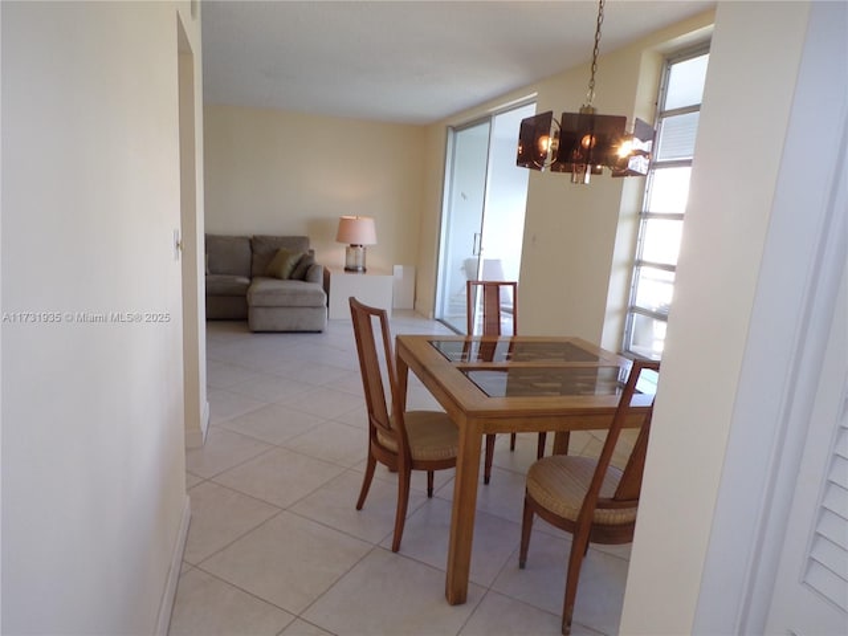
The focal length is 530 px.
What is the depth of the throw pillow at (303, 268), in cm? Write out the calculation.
Opposite edges: (310, 253), (296, 280)
True span ≈ 34.7 cm
Apparent span = √((310 - 296)² + (280 - 253)²) = 30 px
Depth = focal length × true span / apparent span = 530 × 34.7 / 30 = 613.0 cm
